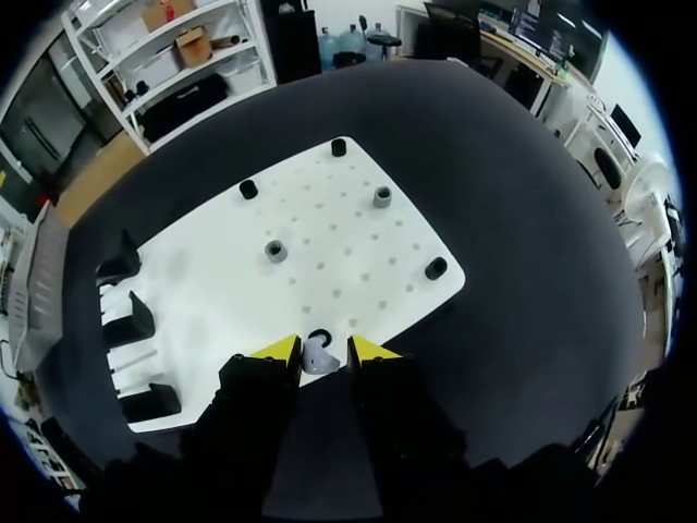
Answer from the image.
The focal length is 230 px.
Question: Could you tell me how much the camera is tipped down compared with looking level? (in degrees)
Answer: 69

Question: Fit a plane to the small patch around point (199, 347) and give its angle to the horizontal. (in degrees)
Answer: 1

